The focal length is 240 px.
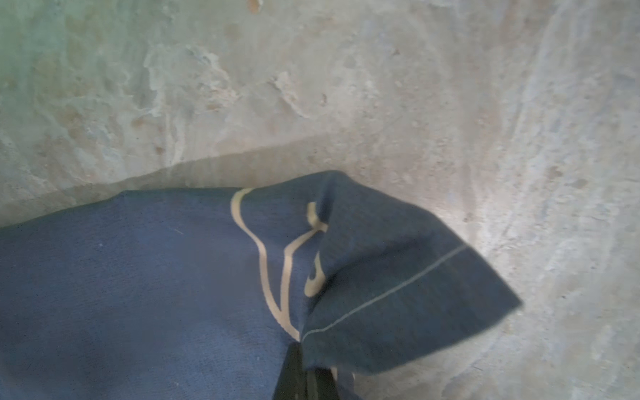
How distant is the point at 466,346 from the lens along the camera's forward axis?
15.0 cm

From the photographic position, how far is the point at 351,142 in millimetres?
130

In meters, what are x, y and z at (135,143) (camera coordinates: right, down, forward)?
(-0.108, -0.031, 0.135)

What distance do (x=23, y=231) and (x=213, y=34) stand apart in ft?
0.542

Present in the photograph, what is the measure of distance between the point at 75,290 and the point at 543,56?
11.32 inches

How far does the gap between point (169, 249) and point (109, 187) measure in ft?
0.170

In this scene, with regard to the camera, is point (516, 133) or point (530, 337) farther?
point (530, 337)

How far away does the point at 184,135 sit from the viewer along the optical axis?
133mm

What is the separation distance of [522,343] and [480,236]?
7.0 centimetres

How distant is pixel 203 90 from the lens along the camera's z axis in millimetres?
128

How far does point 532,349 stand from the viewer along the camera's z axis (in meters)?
0.148

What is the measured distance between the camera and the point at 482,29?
4.66 inches

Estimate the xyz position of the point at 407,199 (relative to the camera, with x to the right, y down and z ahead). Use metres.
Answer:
(0.047, 0.000, 0.134)

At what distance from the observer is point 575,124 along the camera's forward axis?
124 millimetres

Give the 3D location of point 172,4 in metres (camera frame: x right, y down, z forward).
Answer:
(-0.075, -0.092, 0.121)

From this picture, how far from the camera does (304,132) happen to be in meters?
0.130

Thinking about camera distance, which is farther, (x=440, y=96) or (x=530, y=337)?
(x=530, y=337)

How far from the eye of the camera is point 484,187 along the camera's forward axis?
13.2cm

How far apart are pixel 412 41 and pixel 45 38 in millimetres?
195

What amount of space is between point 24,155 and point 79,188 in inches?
1.53
